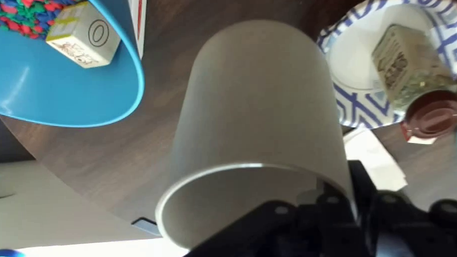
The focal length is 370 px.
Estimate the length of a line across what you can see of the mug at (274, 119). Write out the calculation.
Real span ≈ 7.6 cm
Opposite edges: (172, 147), (335, 103)
Span in pixels = √((335 − 172)² + (147 − 103)²) = 169 px
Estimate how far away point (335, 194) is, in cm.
13.2
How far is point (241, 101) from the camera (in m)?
0.150
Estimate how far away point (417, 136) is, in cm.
30.4
